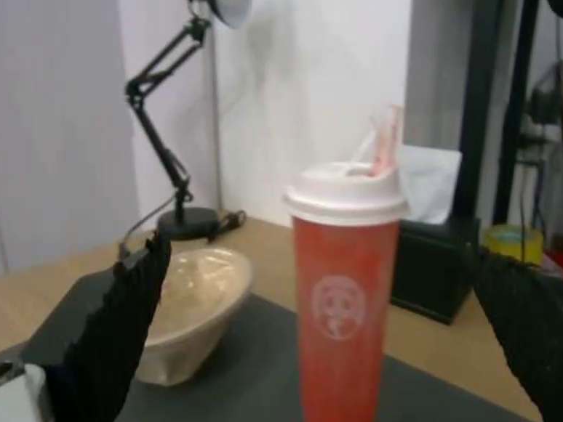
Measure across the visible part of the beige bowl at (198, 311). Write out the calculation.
Physical size ≈ 17.1 cm
Endpoints: (176, 383), (218, 248)
Size in pixels = √((218 − 176)² + (383 − 248)²) = 141 px
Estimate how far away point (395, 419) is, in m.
0.356
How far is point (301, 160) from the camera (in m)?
0.808
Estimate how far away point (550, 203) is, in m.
2.210
